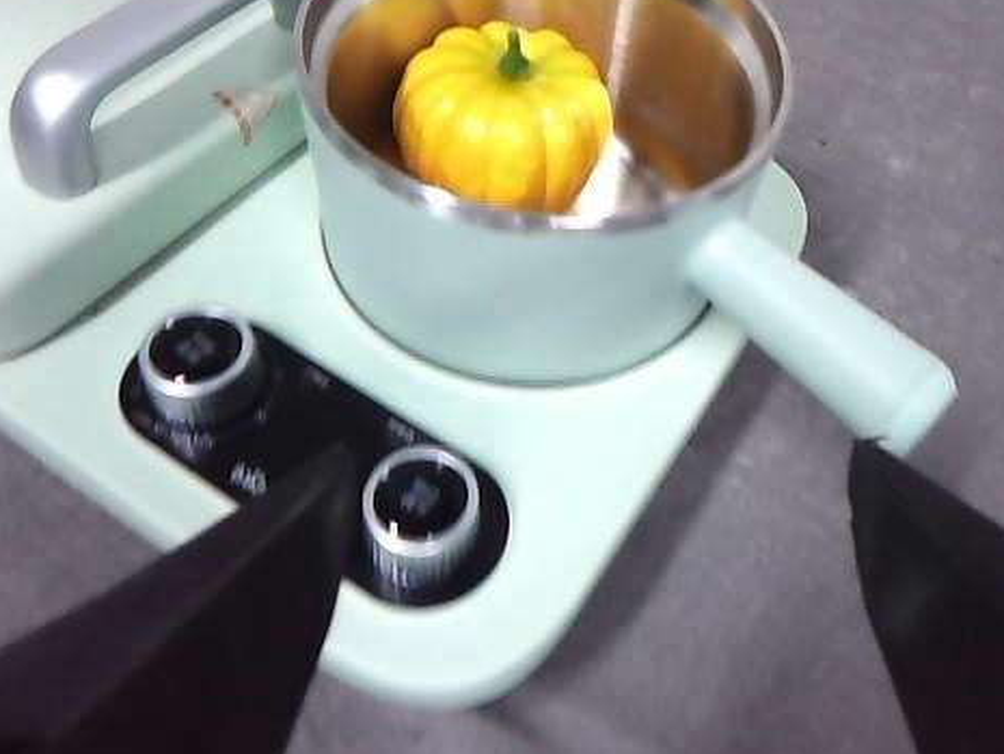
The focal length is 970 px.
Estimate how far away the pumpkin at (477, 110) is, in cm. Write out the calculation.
Real span ≈ 7.9 cm
Edges: (396, 97), (611, 133)
Span in pixels = √((611 − 396)² + (133 − 97)²) = 218 px
Distance from the camera = focal length × real span / span in pixels = 970 × 7.9 / 218 = 35.2 cm
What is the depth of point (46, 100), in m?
0.293
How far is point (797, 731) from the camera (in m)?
0.322
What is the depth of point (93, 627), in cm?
8.0
